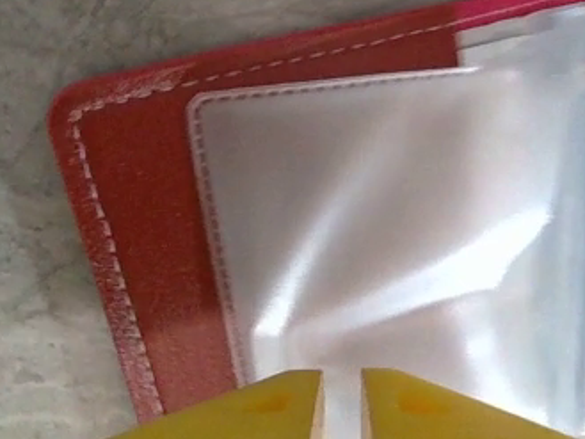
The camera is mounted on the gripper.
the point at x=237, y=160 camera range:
10.0 cm
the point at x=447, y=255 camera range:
11.7 cm
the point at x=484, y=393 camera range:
13.8 cm
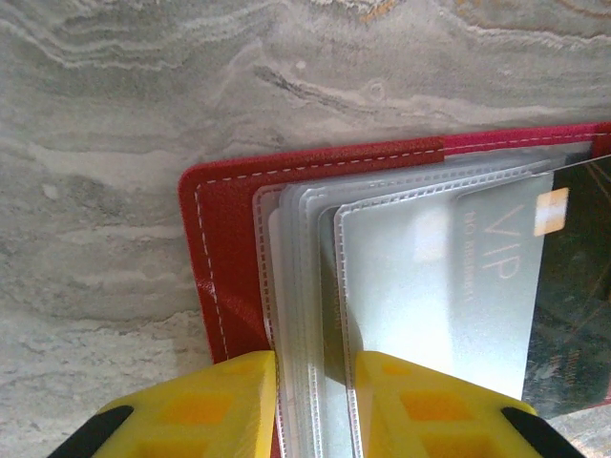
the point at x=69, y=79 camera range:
6.4 cm
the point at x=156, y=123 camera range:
7.0 cm
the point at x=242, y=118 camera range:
7.4 cm
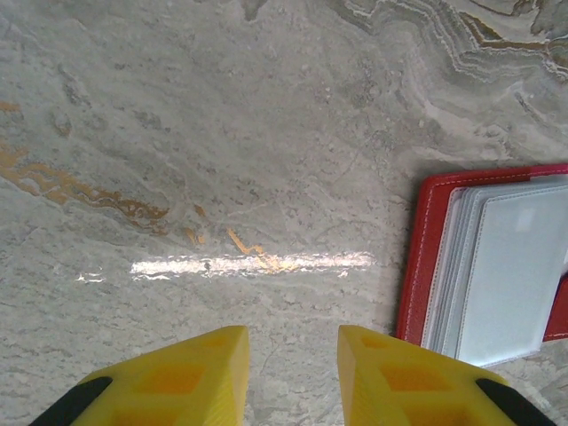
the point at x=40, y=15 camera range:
8.9 cm
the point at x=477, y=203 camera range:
14.1 cm
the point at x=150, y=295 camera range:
12.4 cm
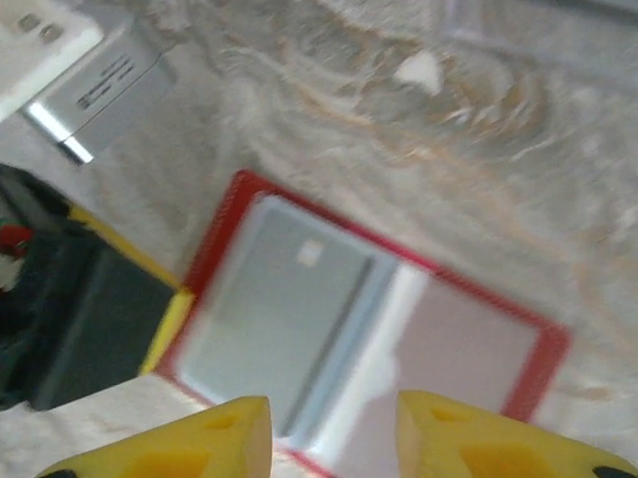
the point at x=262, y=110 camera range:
23.9 cm
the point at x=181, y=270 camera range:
24.4 cm
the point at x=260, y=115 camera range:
23.9 cm
